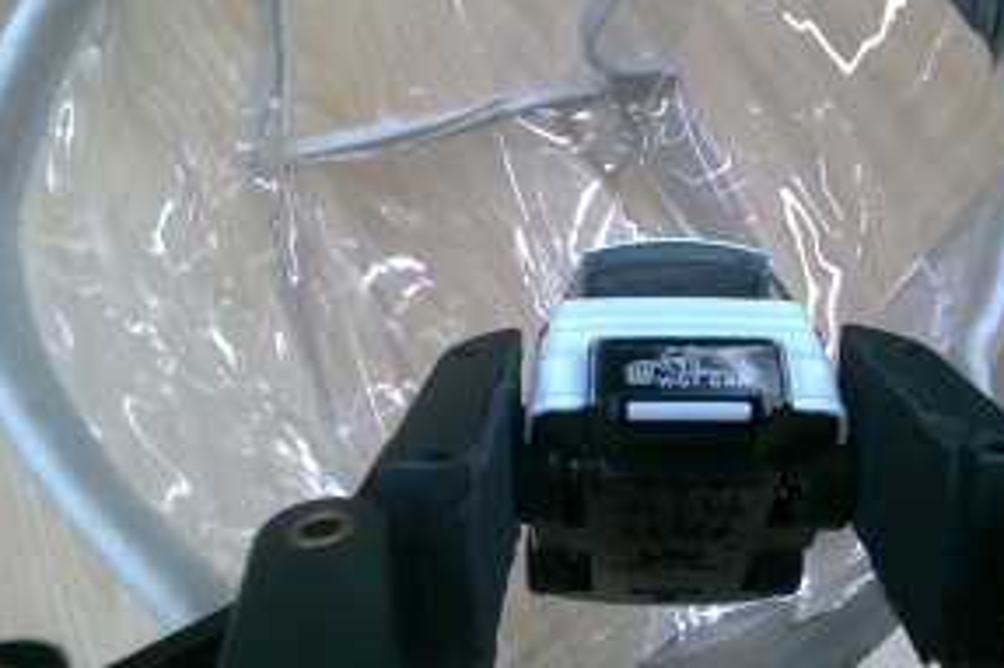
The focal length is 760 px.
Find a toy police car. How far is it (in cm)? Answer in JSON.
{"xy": [683, 477], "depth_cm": 9.1}
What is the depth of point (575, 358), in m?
0.10
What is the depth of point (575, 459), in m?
0.09
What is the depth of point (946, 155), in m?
0.38
